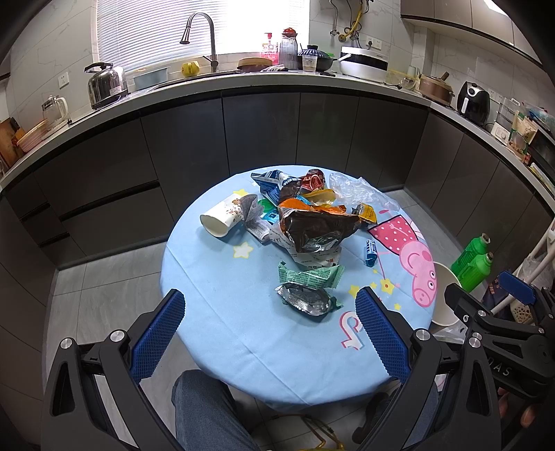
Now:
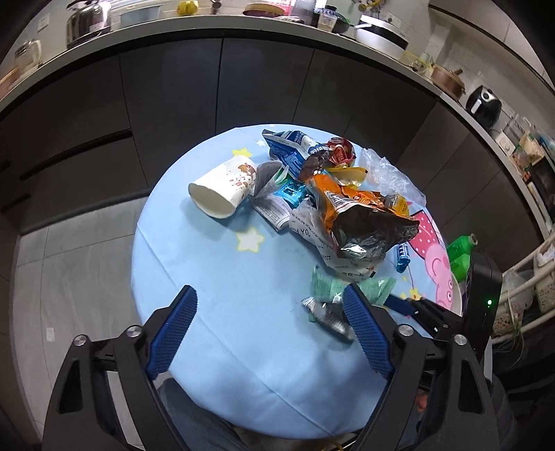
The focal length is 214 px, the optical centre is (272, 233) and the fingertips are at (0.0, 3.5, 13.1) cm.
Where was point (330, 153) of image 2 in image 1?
[304, 183]
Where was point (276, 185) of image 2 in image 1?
[254, 209]
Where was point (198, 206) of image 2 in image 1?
[207, 231]
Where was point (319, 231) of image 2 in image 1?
[286, 237]
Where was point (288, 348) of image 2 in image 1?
[265, 321]
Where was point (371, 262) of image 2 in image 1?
[329, 255]
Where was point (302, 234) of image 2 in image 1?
[277, 242]
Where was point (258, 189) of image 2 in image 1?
[246, 215]
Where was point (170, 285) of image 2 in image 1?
[187, 281]
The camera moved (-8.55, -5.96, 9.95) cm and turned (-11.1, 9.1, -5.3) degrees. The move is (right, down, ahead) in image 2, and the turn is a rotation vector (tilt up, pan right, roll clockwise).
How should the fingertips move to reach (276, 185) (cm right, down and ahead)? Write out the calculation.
Same point in image 1: (254, 209)
Lens distortion: small
Without the rotation = (254, 209) rotated by (11.1, -9.1, 5.3) degrees = (222, 161)
Shift in x = 222 − 276 = -54 px
Pixels from centre = 222 − 272 = -50 px
Depth = (focal length × move right − pixels from centre × move ahead) ÷ shift = (214 × (-8.55) − (-50) × 9.95) ÷ (-54) = (-1829.7 − (-497.5)) ÷ (-54) = -1332.2 ÷ (-54) = 24.7 cm
Right of the camera ≈ 0.5 cm
Down from the camera ≈ -5.7 cm
Offset = (right, down, depth) − fingertips = (0.5, -5.7, 24.7) − (0.0, 3.5, 13.1) = (0.5, -9.2, 11.6) cm
Would the fingertips close on that exact spot? no
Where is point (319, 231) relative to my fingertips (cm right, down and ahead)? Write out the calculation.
Same point in image 1: (286, 237)
Lens distortion: small
Without the rotation = (286, 237) rotated by (11.1, -9.1, 5.3) degrees = (253, 195)
Shift in x = 253 − 319 = -66 px
Pixels from centre = 253 − 272 = -19 px
Depth = (focal length × move right − pixels from centre × move ahead) ÷ shift = (214 × (-8.55) − (-19) × 9.95) ÷ (-66) = (-1829.7 − (-189.05)) ÷ (-66) = -1640.65 ÷ (-66) = 24.9 cm
Right of the camera ≈ 5.6 cm
Down from the camera ≈ -0.3 cm
Offset = (right, down, depth) − fingertips = (5.6, -0.3, 24.9) − (0.0, 3.5, 13.1) = (5.6, -3.8, 11.8) cm
Would the fingertips close on that exact spot? no
